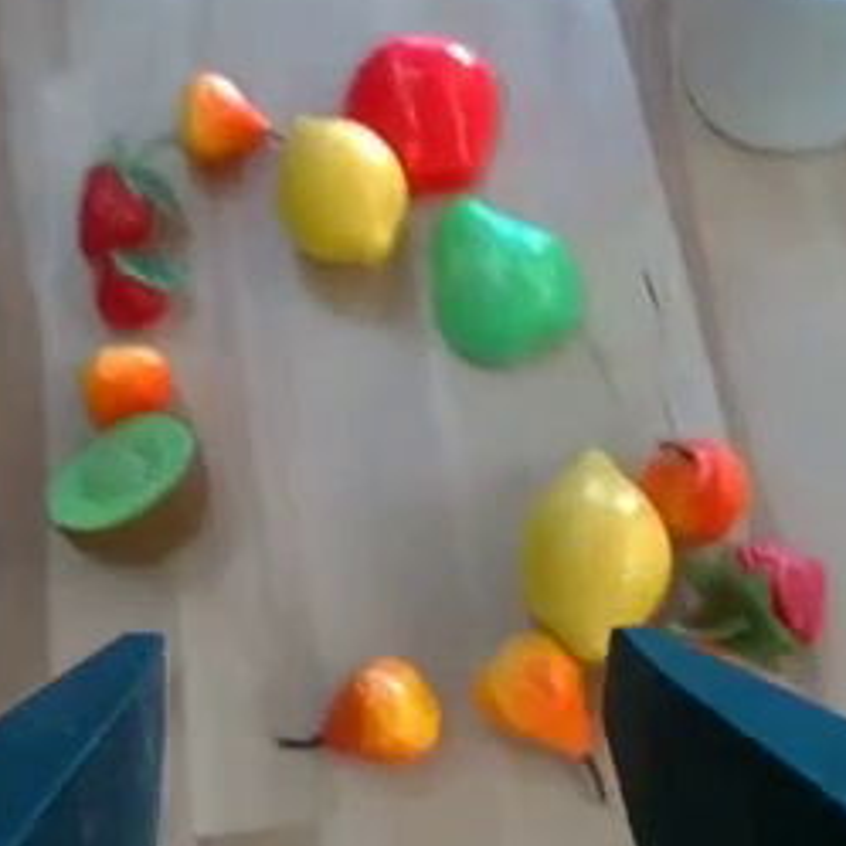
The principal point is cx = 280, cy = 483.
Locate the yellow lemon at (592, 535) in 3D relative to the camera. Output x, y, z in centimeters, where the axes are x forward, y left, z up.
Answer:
30.2, -8.1, -1.5
